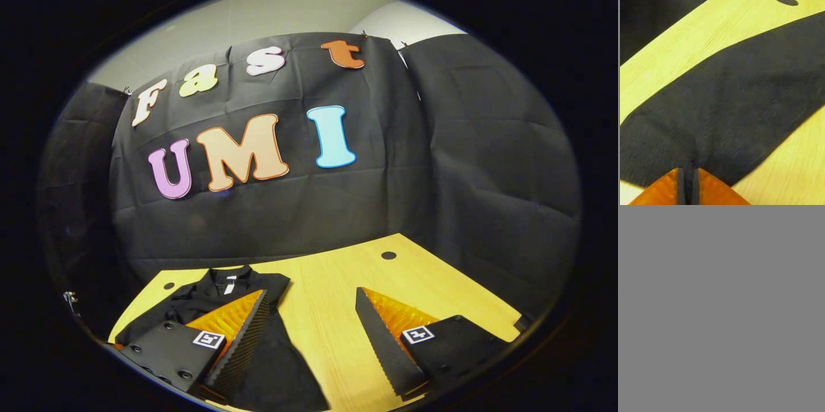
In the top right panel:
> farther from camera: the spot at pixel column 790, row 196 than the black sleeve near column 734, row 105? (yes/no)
No
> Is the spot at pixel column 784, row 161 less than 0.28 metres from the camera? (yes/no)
Yes
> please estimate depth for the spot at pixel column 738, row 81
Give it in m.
About 0.206 metres
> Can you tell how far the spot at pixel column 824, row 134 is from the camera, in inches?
About 7.3 inches
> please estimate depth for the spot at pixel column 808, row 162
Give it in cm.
About 16.3 centimetres
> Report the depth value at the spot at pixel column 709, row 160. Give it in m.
About 0.155 metres
